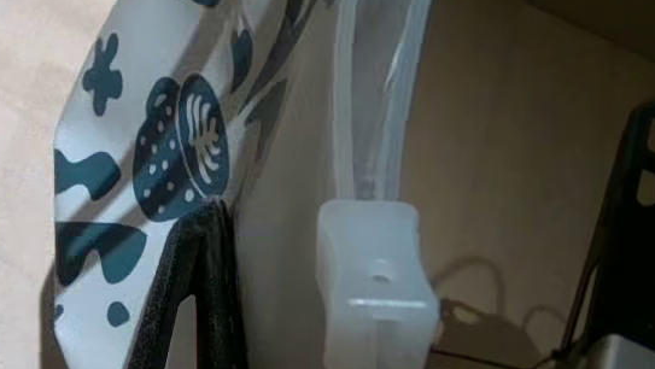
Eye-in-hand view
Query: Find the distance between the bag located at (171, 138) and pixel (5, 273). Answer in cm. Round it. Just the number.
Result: 11
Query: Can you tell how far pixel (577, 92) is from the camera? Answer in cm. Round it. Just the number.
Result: 148
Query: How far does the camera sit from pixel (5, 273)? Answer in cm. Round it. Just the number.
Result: 22
